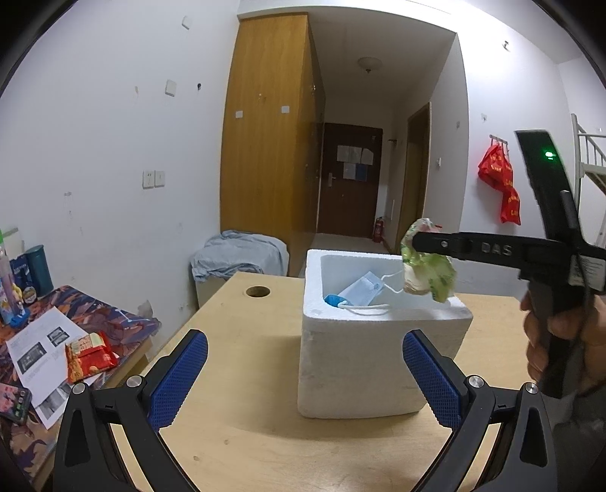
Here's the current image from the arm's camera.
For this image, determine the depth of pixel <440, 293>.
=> 180 mm from the camera.
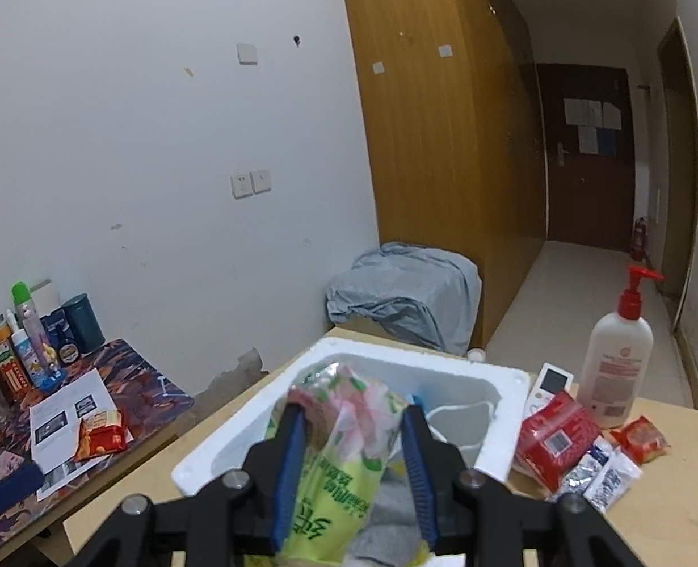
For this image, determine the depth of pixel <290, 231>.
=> 1398 mm from the camera.
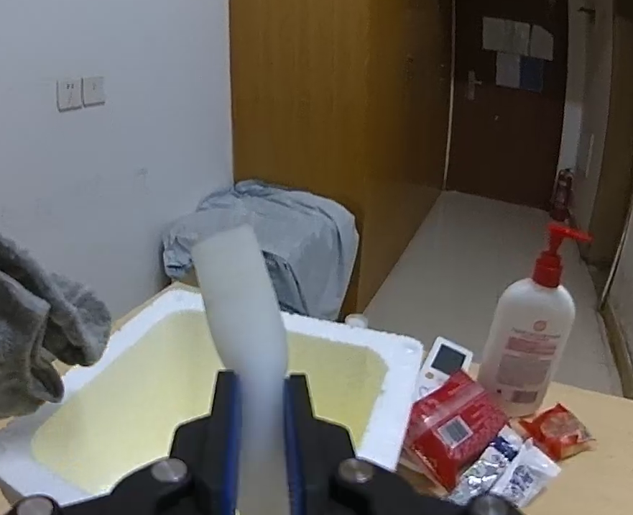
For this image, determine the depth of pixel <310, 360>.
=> 258 mm from the camera.
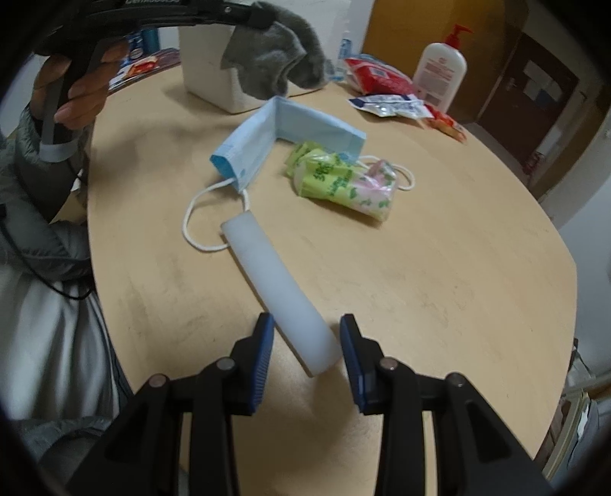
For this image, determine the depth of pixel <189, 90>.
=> 261 mm from the camera.
